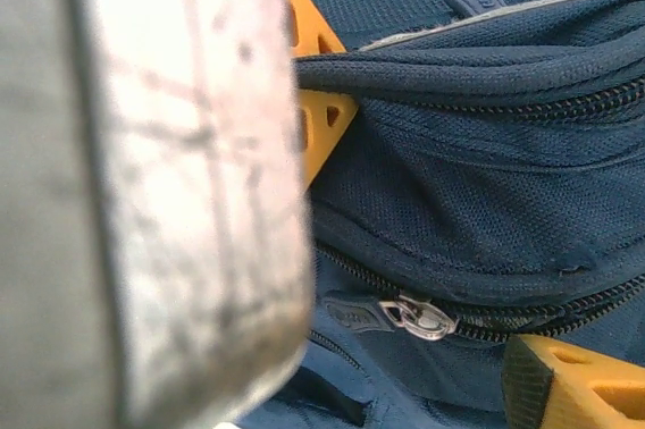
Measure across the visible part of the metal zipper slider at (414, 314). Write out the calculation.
Real size ≈ 1.7 cm
Edge pixels: (387, 300), (449, 333)
Size in pixels = √((449 - 387)² + (333 - 300)²) = 70 px
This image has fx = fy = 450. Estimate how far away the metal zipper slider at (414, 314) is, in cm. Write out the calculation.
Depth = focal length · real size / size in pixels = 450 · 1.7 / 70 = 10.9 cm
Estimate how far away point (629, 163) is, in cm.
9.6
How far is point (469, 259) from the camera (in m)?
0.097
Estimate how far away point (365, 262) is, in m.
0.109
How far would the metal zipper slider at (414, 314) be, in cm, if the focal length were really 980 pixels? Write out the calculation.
Depth = focal length · real size / size in pixels = 980 · 1.7 / 70 = 23.8 cm
